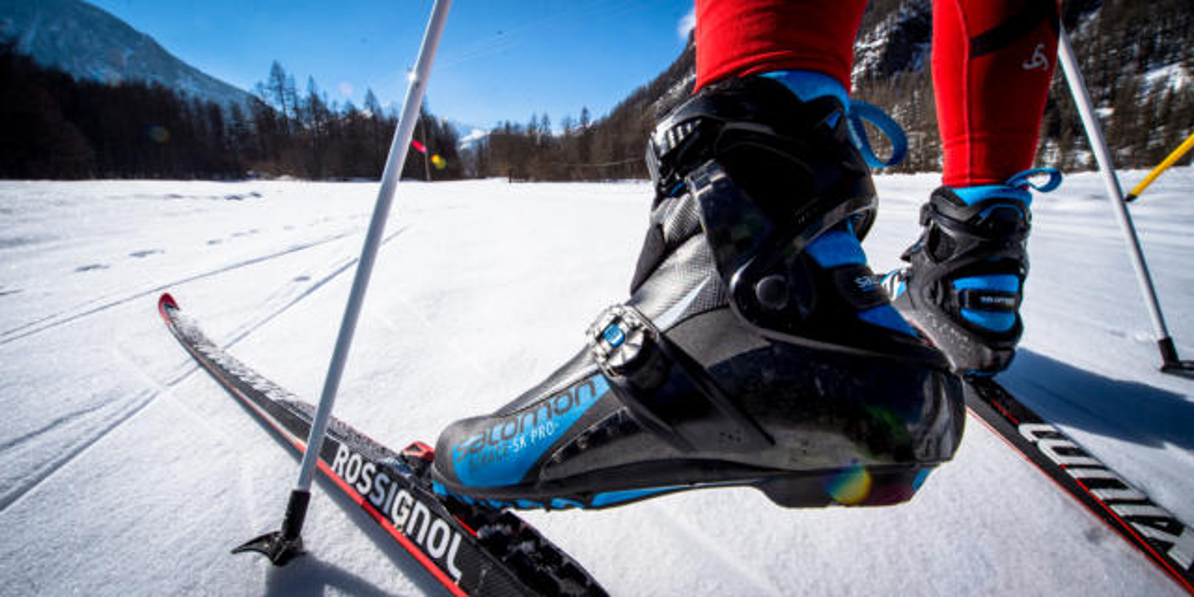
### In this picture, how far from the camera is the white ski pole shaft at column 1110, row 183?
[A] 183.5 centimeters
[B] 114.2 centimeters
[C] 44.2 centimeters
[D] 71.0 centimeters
[D]

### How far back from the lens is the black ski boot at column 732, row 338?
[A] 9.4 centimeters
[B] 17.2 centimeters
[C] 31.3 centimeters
[C]

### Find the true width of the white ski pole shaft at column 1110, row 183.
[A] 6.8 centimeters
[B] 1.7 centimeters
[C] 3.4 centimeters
[B]

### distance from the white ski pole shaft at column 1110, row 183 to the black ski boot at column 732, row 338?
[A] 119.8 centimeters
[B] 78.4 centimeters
[B]

